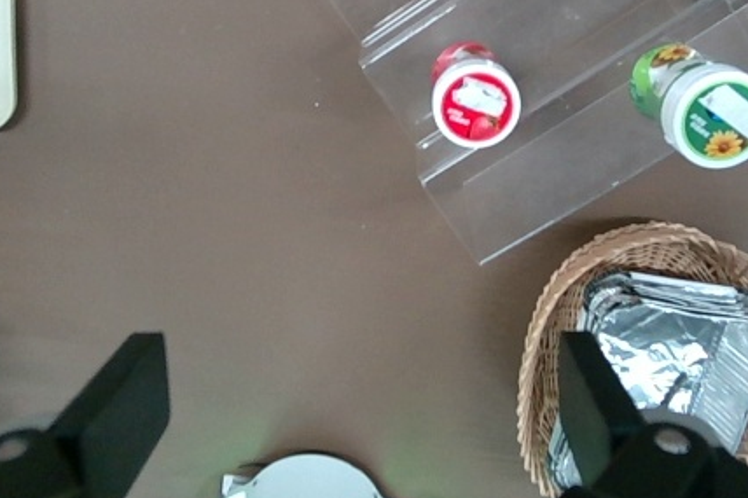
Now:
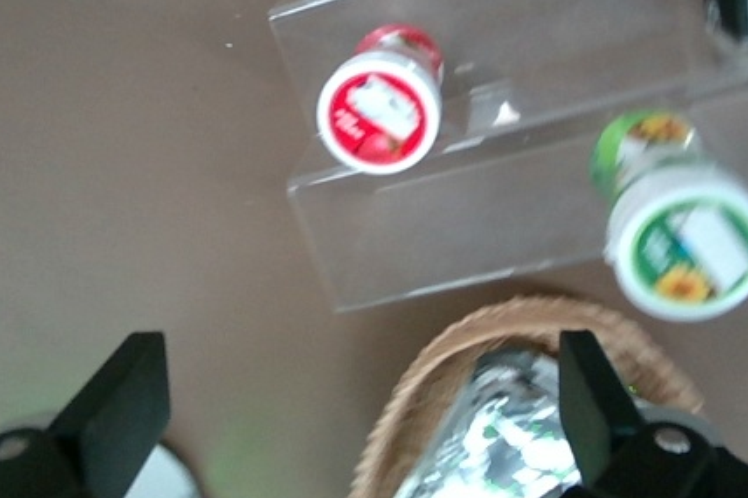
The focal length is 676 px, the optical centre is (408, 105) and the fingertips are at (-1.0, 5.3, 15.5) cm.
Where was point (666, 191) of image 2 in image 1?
[692, 85]
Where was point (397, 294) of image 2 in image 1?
[521, 237]
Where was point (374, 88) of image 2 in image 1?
[470, 85]
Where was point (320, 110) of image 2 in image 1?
[436, 113]
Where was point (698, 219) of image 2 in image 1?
[719, 95]
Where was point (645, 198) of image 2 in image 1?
[680, 95]
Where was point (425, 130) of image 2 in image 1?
[512, 104]
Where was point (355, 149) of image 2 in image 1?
[467, 133]
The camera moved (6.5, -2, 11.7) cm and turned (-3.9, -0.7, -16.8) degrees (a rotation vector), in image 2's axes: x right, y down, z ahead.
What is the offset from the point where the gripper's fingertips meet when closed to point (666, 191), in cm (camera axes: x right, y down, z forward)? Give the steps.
In image 1: (692, 85)
Lens distortion: small
Without the rotation = (692, 85) rotated by (3.9, 0.7, 16.8) degrees = (702, 124)
Disparity in y = 124 - 191 = -67 px
Pixels from centre = 124 - 105 = 19 px
Depth = (focal length * move down - pixels from centre * move ahead) / disparity = (676 * (-2) - 19 * 11.7) / (-67) = (-1352 - 222.3) / (-67) = -1574.3 / (-67) = 23.5 cm
Right of the camera = (x - centre x) * depth / focal length = (666 - 408) * 23.5 / 676 = 9.0 cm
Down from the camera = (y - centre y) * depth / focal length = (191 - 105) * 23.5 / 676 = 3.0 cm
From the fingertips = (right, down, depth) - fingertips = (9.0, 3.0, 23.5) - (-1.0, 5.3, 15.5) = (10.0, -2.3, 8.0) cm
Would closing now pinch that exact spot? no
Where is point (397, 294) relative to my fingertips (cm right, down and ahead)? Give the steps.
In image 1: (521, 237)
Lens distortion: small
Without the rotation = (521, 237) rotated by (3.9, 0.7, 16.8) degrees = (492, 218)
Disparity in x = 492 - 397 = 95 px
Pixels from centre = 492 - 408 = 84 px
Depth = (focal length * move right - pixels from centre * move ahead) / disparity = (676 * 6.5 - 84 * 11.7) / 95 = (4394 - 982.8) / 95 = 3411.2 / 95 = 35.9 cm
Right of the camera = (x - centre x) * depth / focal length = (397 - 408) * 35.9 / 676 = -0.6 cm
Down from the camera = (y - centre y) * depth / focal length = (294 - 105) * 35.9 / 676 = 10.0 cm
From the fingertips = (right, down, depth) - fingertips = (-0.6, 10.0, 35.9) - (-1.0, 5.3, 15.5) = (0.4, 4.7, 20.4) cm
Would closing now pinch that exact spot? no
